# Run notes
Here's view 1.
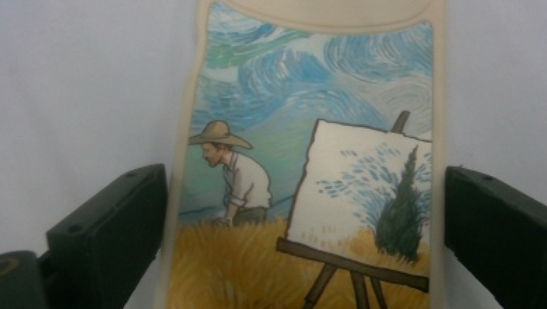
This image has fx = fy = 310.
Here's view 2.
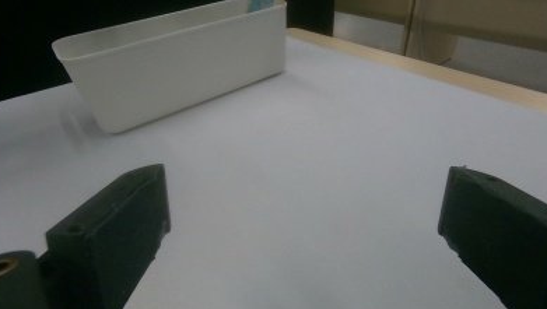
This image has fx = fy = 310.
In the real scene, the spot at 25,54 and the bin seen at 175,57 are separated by 21.5 inches, point to point.
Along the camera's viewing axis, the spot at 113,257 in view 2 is 2.6 inches out.
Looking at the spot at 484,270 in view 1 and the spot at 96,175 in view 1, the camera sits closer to the spot at 484,270 in view 1.
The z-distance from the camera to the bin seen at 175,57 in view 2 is 13.6 inches.
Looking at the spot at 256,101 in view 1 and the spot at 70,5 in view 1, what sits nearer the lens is the spot at 256,101 in view 1.
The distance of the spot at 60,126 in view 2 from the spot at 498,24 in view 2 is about 67.7 inches.
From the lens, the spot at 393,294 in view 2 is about 7.3 inches away.
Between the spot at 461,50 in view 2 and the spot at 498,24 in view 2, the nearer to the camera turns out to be the spot at 498,24 in view 2.
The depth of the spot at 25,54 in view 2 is 26.2 inches.
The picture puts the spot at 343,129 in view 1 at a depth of 3.6 inches.
